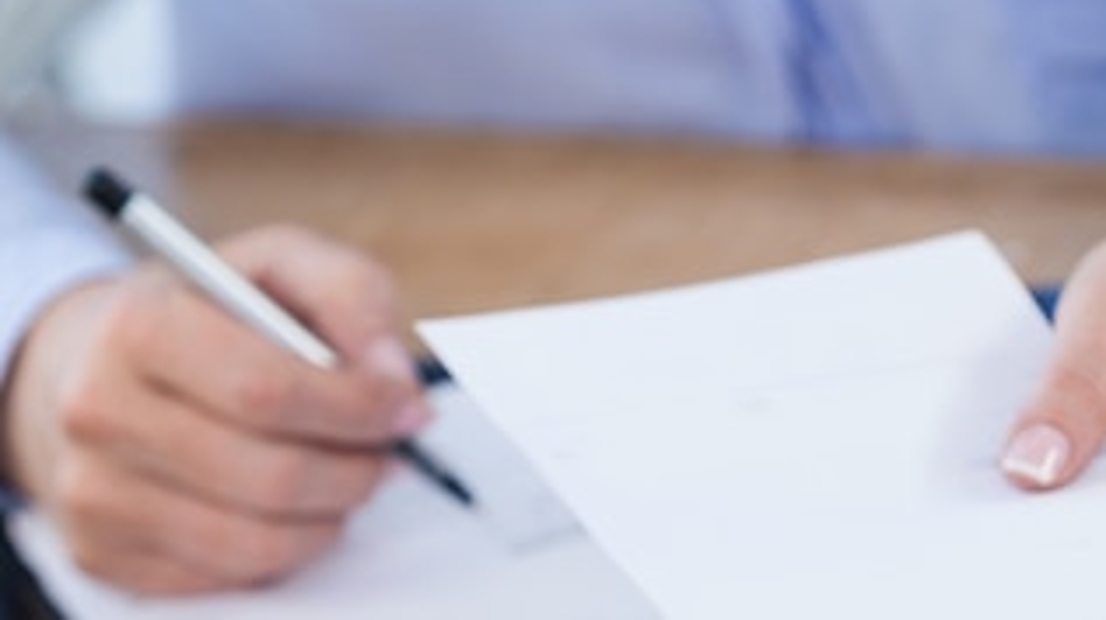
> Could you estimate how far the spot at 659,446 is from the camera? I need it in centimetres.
Roughly 99.7 cm.
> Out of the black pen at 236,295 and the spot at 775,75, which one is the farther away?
The spot at 775,75.
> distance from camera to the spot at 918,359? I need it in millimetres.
Roughly 1027 mm.
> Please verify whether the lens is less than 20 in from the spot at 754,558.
No.
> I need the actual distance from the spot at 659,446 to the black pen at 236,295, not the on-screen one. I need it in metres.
Roughly 0.163 m.
